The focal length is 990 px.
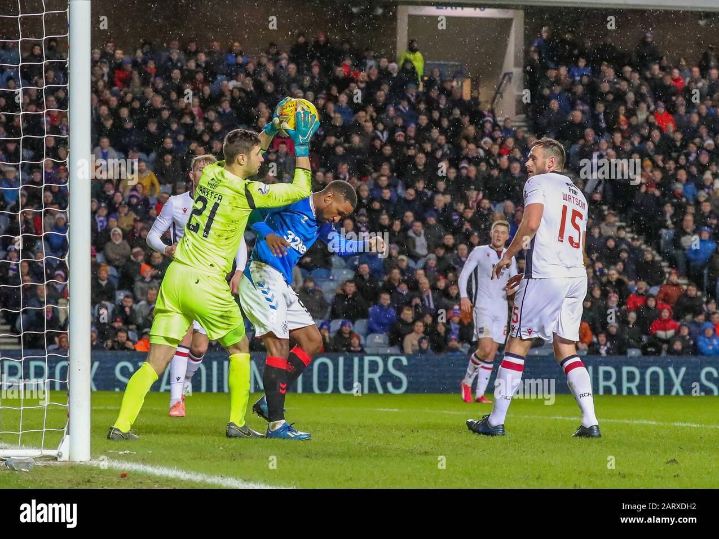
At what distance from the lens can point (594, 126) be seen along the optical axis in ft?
58.2

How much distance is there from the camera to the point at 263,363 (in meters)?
12.7

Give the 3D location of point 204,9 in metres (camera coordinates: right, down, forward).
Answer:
(-3.14, -5.29, 20.07)

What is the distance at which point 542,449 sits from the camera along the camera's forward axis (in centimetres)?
648

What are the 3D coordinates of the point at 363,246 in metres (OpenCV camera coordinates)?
(0.03, -0.18, 7.58)

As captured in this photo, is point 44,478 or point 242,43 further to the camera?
point 242,43

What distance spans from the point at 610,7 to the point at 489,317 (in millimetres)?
10112

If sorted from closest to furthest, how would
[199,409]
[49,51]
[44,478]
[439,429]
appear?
[44,478] < [439,429] < [199,409] < [49,51]

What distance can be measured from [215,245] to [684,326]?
9753 mm

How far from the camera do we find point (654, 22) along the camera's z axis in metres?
21.3

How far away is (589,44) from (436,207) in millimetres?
6909

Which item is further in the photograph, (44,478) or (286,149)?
(286,149)

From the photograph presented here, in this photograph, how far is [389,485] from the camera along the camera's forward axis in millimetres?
4871

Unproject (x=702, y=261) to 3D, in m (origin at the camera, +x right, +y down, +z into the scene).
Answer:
(5.43, -0.13, 15.62)

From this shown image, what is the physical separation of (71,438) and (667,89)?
15374mm

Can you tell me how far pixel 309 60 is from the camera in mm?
17639

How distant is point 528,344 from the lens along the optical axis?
7.28 metres

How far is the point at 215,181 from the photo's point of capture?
6518mm

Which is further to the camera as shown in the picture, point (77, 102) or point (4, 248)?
point (4, 248)

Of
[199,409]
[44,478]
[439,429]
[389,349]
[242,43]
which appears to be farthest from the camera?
[242,43]

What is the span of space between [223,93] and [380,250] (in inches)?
386

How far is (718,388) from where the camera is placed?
13.5m

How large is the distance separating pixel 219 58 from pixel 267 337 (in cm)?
1111
